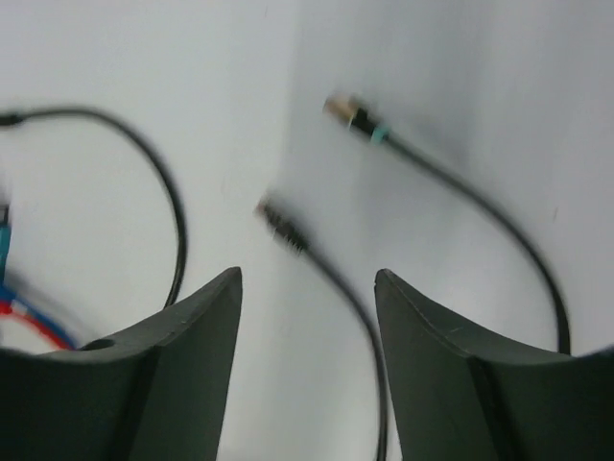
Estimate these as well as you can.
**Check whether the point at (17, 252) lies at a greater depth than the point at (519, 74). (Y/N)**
Y

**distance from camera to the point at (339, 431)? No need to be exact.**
26 centimetres

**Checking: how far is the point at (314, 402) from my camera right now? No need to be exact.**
27 centimetres

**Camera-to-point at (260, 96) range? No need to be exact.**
26 centimetres

